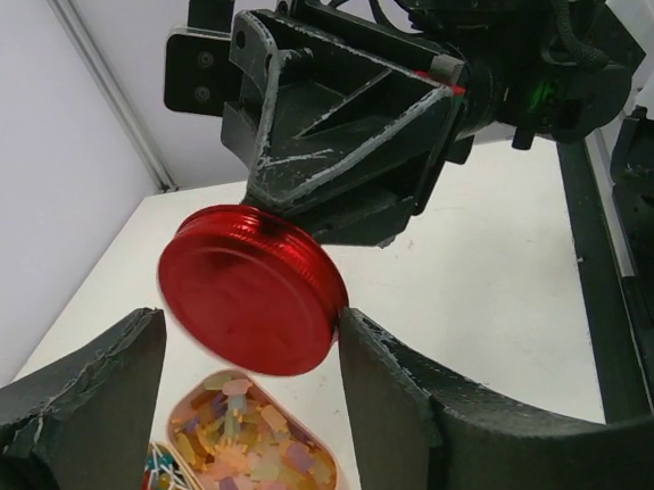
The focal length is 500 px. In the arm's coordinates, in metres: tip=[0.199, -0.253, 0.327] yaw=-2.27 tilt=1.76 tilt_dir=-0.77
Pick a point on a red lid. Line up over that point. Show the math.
Red lid: at (253, 285)
Where the gripper would land: (249, 321)
Offset right in the picture ≈ 0.005 m
Offset up in the picture ≈ 0.003 m
Picture right, in the arm's axes = (cos(yaw), sin(yaw)) = (cos(-2.27), sin(-2.27)) = (-0.644, -0.765)
Picture up, in the arm's axes = (-sin(yaw), cos(yaw)) = (0.765, -0.644)
Move = offset right * picture right + offset up * picture up = 0.005 * (-0.644, -0.765) + 0.003 * (0.765, -0.644) = (-0.001, -0.006) m
New position = tip + move = (0.199, -0.253) + (-0.001, -0.006) = (0.198, -0.259) m
Length of the move = sqrt((-0.001)^2 + (-0.006)^2) = 0.006 m
Lined up to begin with (within 0.02 m)? 0.006 < 0.02, so yes
